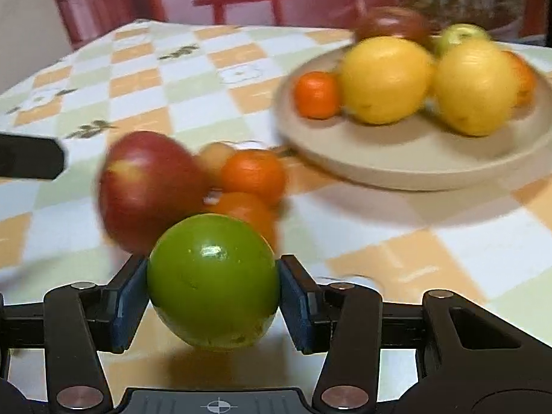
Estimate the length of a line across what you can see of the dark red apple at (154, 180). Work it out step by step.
Actual size ≈ 5.5 cm
Endpoints: (102, 221), (189, 153)
Apparent size = √((189 − 102)² + (221 − 153)²) = 110 px
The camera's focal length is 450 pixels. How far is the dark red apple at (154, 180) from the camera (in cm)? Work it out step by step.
Depth = focal length × actual size ÷ apparent size = 450 × 5.5 ÷ 110 = 22.5 cm
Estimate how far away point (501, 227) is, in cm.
19.0
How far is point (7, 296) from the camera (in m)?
0.23
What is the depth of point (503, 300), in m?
0.16
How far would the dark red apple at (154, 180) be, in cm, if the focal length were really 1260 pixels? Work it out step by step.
Depth = focal length × actual size ÷ apparent size = 1260 × 5.5 ÷ 110 = 63.0 cm
